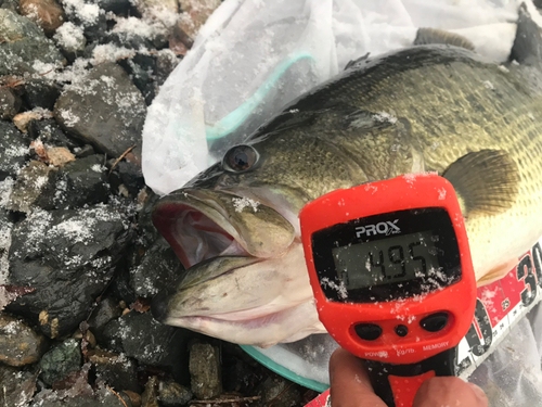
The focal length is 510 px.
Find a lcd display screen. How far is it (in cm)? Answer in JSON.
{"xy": [387, 259], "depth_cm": 17.3}
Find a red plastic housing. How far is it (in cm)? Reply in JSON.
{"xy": [401, 308], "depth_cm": 16.9}
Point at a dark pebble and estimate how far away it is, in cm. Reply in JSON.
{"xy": [65, 263], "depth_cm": 26.2}
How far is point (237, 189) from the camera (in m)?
0.203
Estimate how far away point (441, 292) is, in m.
0.169
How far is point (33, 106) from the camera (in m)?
0.301
